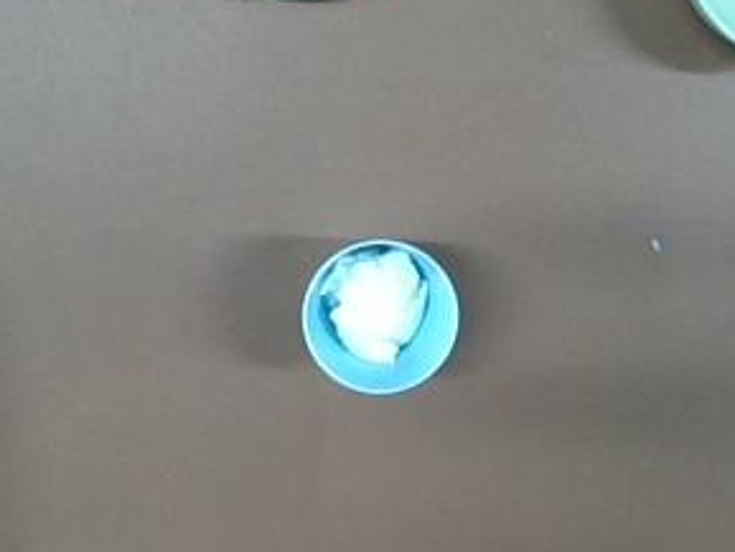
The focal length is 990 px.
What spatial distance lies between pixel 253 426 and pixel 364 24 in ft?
0.78

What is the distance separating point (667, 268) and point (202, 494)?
0.988 feet

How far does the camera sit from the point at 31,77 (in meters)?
0.54

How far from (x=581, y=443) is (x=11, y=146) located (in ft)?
1.21

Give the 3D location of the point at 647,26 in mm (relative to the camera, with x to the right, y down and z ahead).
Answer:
(152, -136, 549)

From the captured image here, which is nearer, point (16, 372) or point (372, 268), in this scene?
point (372, 268)

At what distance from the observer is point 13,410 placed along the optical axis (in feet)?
1.87

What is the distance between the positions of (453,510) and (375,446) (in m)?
0.06

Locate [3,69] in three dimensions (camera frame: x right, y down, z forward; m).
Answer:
(-0.202, -0.114, 0.542)

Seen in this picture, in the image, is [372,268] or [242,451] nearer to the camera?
[372,268]

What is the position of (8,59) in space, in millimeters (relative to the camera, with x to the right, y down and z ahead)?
(-199, -120, 541)

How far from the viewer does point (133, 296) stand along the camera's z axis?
563 millimetres

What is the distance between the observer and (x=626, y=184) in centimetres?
56.1

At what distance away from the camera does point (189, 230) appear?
0.56 meters

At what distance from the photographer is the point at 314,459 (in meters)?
0.58

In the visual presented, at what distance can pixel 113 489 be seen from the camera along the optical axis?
1.901 feet

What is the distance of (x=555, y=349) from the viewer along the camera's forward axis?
57.4cm

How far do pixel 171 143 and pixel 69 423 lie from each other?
6.90 inches

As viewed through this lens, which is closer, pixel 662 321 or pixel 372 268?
pixel 372 268

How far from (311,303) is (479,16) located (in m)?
0.18

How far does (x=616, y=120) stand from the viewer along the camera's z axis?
556 mm
